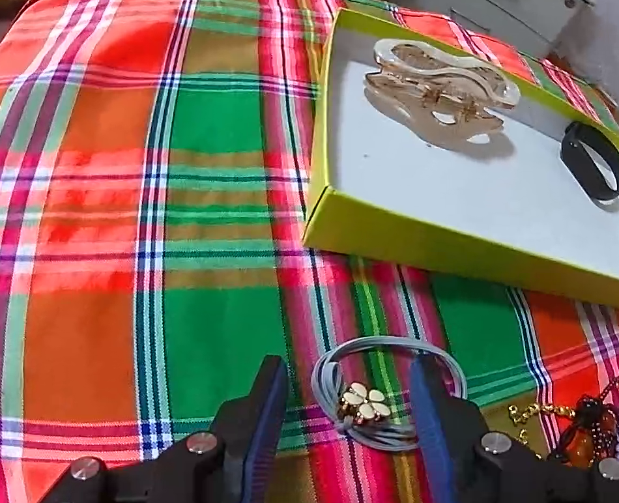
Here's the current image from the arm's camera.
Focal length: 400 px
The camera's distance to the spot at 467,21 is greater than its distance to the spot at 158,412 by 0.636m.
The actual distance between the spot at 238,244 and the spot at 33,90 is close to 0.137m.
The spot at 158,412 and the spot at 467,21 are 0.944m apart.
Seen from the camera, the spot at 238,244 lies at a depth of 0.151m.
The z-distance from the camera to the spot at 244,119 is 0.183m.
